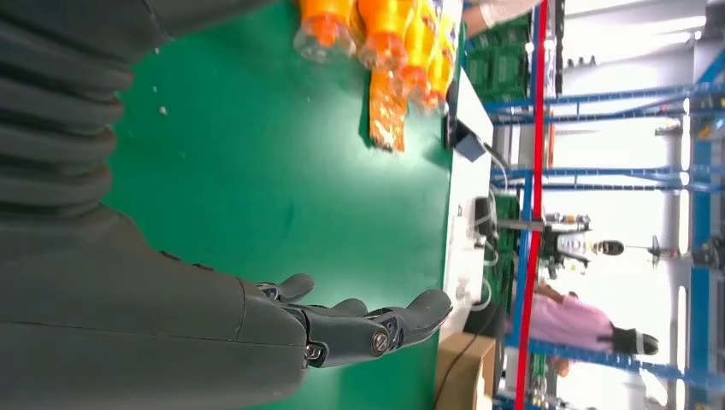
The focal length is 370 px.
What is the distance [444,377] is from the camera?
2.655ft

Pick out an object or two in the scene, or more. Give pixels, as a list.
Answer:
- bottle caps (327, 32)
